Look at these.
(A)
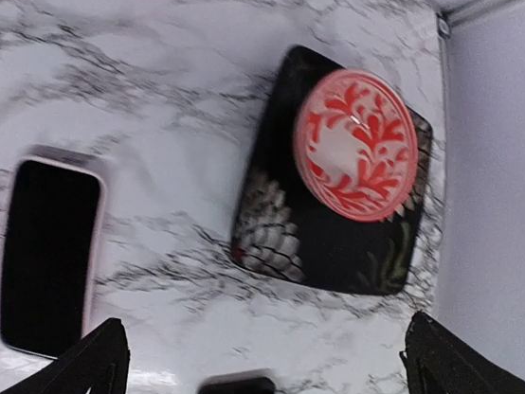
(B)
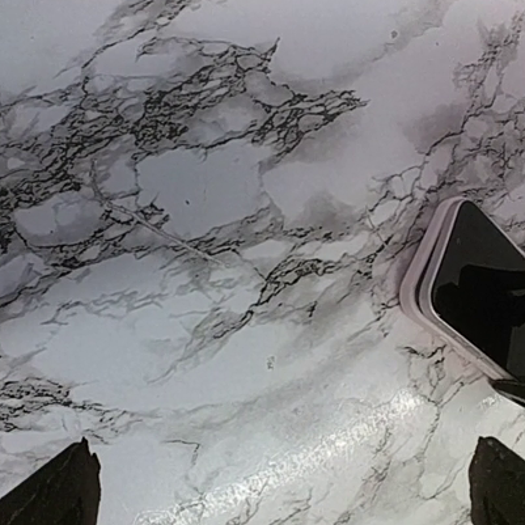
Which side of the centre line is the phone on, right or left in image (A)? left
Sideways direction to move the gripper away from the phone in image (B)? left
